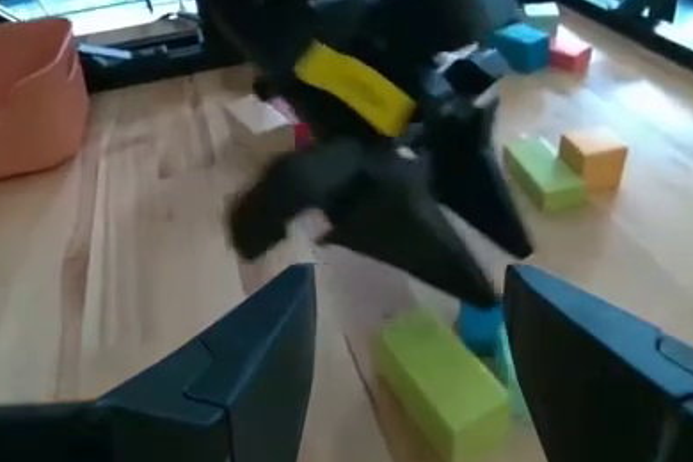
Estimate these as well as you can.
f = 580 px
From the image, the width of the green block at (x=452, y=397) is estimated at four centimetres.
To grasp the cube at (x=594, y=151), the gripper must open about four centimetres.
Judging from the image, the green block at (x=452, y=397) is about six centimetres long.
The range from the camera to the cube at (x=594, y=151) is thirty-five centimetres.
